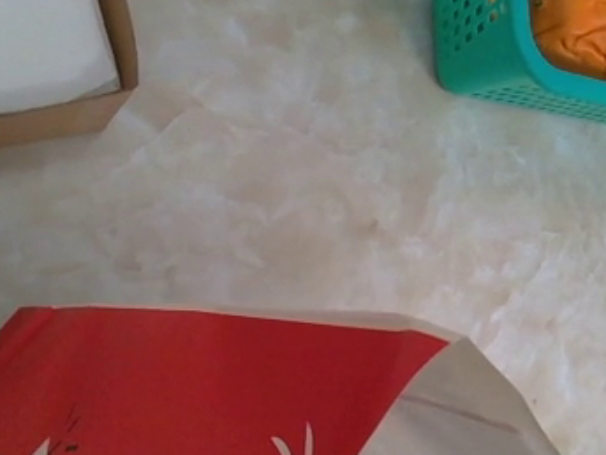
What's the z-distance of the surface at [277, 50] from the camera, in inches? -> 16.6 in
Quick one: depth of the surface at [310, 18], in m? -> 0.438 m
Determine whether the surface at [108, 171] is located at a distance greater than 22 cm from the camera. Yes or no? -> yes
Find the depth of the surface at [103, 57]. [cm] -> 31.7 cm
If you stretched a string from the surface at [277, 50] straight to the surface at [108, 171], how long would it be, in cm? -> 13.0 cm
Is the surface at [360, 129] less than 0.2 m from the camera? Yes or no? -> no
